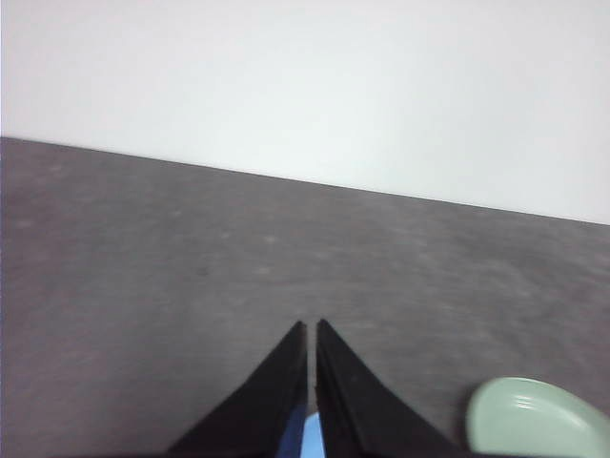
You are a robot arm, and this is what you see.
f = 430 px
Query: Align with the green plate at [518, 415]: left or right?
Result: Right
Query: In the eye-in-hand camera, how far vertically is the green plate at [518, 415] from the gripper's approach line?
Result: Down by 0.280 metres
